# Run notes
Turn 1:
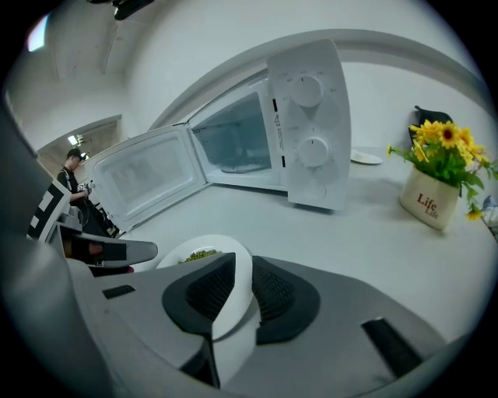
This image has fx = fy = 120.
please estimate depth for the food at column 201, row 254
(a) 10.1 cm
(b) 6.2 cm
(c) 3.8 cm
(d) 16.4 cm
d
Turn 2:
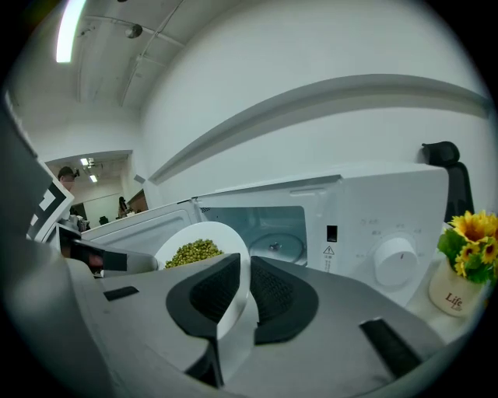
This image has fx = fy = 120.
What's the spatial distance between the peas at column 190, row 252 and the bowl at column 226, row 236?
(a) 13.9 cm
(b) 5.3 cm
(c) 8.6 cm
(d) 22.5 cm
b
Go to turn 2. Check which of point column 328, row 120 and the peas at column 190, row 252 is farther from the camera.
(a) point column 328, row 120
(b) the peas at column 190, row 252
a
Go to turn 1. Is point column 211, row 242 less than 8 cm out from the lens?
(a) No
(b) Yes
a
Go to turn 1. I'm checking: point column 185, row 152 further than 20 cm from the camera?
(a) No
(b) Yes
b
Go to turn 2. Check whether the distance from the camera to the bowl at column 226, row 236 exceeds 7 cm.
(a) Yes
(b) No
a
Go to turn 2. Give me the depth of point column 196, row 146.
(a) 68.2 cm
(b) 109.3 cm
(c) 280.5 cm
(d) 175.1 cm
b
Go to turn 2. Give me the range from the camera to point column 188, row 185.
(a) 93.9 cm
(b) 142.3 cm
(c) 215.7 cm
b
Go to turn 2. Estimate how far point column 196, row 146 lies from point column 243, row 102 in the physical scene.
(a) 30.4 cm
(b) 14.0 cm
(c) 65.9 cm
c
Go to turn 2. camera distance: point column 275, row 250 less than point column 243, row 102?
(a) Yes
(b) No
a
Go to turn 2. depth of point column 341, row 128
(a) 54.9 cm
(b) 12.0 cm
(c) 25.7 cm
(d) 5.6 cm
a
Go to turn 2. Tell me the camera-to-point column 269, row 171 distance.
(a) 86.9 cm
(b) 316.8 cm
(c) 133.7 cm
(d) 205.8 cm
a
